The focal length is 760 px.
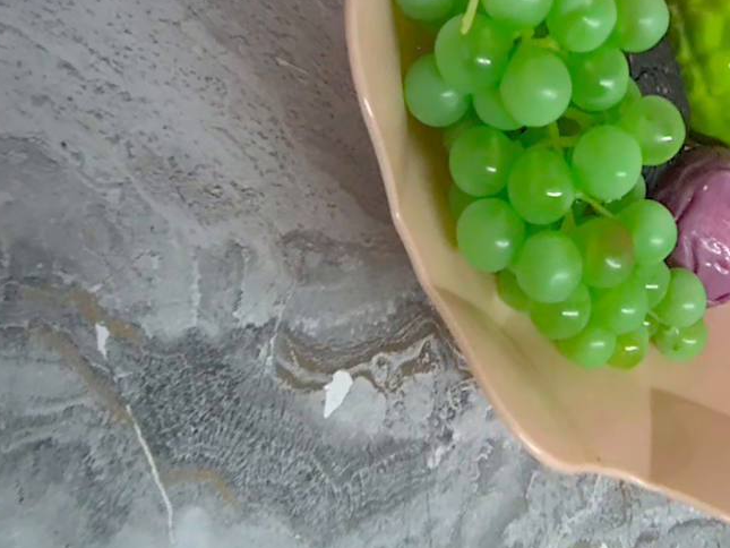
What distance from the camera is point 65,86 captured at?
214 millimetres

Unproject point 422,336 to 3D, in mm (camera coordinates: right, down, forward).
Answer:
(20, 18, 246)

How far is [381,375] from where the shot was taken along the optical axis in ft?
0.784

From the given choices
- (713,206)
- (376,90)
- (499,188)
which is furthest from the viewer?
(713,206)

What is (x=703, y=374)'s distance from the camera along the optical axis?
258 mm

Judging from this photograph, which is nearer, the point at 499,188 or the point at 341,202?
the point at 499,188

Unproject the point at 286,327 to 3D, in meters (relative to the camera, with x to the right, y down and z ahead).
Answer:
(-0.019, 0.013, 0.229)

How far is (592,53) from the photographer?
0.187 m

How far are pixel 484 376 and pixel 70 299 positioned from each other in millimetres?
102

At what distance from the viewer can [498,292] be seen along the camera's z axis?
21.2 cm

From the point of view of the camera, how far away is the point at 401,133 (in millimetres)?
198

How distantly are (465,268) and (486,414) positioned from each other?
0.064 meters

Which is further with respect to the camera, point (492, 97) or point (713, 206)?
point (713, 206)

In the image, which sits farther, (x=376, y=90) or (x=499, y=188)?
(x=499, y=188)

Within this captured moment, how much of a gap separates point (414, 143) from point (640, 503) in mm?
157

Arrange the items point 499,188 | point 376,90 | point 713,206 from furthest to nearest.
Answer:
point 713,206 → point 499,188 → point 376,90

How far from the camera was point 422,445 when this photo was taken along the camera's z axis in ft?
0.791

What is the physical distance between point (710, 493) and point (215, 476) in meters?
0.135

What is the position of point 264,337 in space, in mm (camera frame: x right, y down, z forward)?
(-24, 16, 226)

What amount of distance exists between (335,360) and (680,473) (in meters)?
0.106

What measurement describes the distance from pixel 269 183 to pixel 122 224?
0.127 ft

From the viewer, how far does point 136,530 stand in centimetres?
20.8

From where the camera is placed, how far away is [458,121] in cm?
20.5
